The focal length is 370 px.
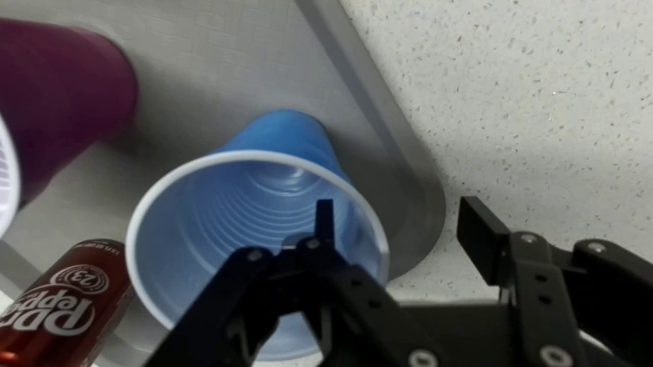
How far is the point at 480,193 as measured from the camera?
0.26 m

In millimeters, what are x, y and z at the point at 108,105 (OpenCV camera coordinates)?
(-112, -37, 188)

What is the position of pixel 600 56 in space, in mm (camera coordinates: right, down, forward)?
(160, -72, 220)

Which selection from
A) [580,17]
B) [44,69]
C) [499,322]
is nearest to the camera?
[499,322]

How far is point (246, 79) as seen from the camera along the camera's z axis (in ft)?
0.73

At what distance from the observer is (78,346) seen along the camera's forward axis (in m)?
0.20

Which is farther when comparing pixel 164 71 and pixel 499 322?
pixel 164 71

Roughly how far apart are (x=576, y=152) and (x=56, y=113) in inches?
11.23

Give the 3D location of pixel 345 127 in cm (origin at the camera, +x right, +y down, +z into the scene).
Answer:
(1.0, -3.2, 23.4)

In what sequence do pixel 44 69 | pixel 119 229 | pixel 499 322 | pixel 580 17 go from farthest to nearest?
pixel 119 229
pixel 580 17
pixel 44 69
pixel 499 322

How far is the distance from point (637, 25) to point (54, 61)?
29.6 centimetres

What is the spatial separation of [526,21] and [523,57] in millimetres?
20

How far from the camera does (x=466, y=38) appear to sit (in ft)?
0.71

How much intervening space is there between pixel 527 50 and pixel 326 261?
18.7 cm

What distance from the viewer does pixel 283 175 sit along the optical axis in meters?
0.23

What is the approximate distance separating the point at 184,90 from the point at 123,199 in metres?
0.09

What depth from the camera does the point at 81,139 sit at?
165 millimetres

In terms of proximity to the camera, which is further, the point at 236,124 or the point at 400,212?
the point at 400,212

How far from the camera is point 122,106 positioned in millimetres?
206

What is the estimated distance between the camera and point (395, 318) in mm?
80

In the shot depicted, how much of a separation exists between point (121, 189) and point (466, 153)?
23.1 cm

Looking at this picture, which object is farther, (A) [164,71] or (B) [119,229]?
(B) [119,229]

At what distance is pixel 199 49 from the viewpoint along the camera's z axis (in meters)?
0.21
